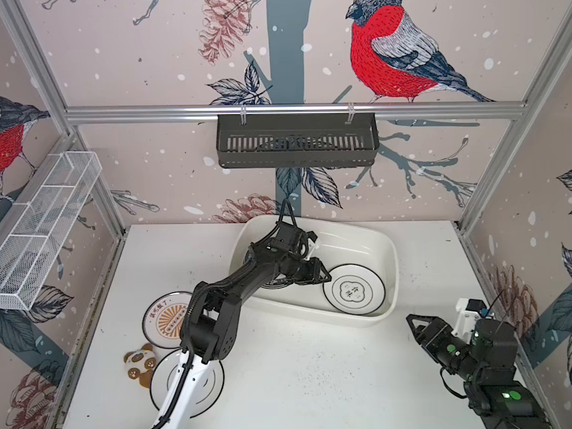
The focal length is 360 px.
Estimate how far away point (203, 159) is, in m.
1.086
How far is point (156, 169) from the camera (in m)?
1.101
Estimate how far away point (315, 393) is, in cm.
87.6
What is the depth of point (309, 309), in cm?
93.1
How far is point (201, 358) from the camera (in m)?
0.664
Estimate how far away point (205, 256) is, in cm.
116.5
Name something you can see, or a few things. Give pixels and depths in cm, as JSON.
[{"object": "white plastic bin", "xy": [336, 239], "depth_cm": 114.8}]
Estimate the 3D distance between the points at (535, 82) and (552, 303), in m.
0.539
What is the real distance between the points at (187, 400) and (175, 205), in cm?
71.9
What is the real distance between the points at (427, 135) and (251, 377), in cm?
81.8
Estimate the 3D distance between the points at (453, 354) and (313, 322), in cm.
37.5
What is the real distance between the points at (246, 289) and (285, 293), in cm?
34.3
